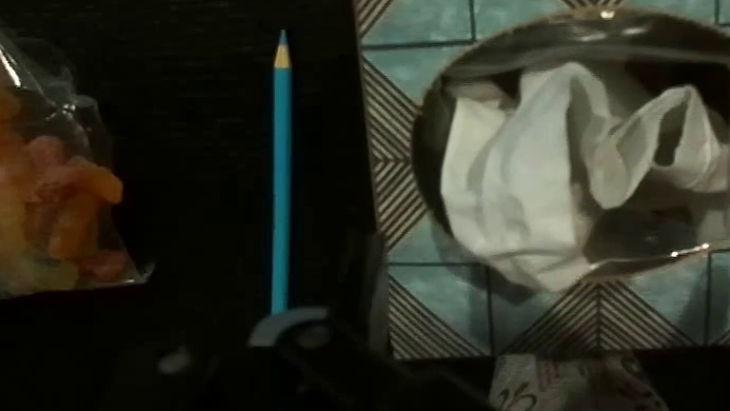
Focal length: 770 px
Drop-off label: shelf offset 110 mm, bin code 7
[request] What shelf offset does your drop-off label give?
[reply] 110 mm
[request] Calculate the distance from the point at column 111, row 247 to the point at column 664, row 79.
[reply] 24.6 centimeters
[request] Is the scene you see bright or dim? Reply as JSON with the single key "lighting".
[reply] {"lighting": "dim"}
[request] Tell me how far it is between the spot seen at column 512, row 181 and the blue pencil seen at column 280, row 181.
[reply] 18.7 centimeters
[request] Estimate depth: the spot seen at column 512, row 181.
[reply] 15.8 centimeters
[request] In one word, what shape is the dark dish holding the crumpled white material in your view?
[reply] Round
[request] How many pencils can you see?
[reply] Just one pencil
